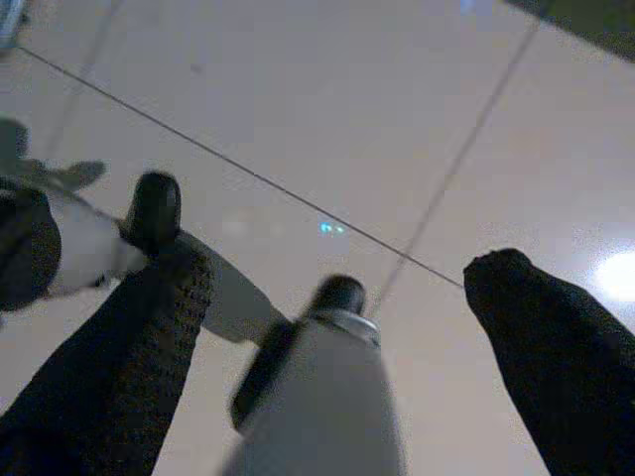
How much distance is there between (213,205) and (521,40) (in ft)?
1.659

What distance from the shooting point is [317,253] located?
0.603 metres

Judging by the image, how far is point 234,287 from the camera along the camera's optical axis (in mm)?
622

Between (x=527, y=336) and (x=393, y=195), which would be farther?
(x=393, y=195)

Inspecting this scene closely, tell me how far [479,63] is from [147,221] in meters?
0.521

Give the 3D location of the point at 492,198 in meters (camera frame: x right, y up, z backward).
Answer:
(0.253, 0.051, -0.570)

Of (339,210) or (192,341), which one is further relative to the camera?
(339,210)

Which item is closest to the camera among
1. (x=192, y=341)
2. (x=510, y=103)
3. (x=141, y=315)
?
(x=141, y=315)

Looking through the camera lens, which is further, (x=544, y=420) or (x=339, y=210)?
(x=339, y=210)

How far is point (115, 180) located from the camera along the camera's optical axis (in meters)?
0.631

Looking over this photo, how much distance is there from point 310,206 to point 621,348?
0.547m

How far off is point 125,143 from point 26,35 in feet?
0.780

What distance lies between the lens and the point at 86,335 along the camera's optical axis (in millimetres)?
66

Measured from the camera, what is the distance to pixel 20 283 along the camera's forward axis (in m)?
0.286

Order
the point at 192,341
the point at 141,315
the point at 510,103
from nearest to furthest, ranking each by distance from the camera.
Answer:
1. the point at 141,315
2. the point at 192,341
3. the point at 510,103

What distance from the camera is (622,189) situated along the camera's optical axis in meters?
0.548

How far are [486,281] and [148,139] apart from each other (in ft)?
2.070

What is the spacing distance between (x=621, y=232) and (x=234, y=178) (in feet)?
1.836

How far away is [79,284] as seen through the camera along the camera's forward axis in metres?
0.387

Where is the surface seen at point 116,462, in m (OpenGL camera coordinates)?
(-0.031, -0.035, -0.061)

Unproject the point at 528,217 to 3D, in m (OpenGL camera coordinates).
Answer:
(0.302, 0.024, -0.565)

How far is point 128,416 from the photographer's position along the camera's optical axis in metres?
0.062

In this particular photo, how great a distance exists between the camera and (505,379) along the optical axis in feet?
0.288
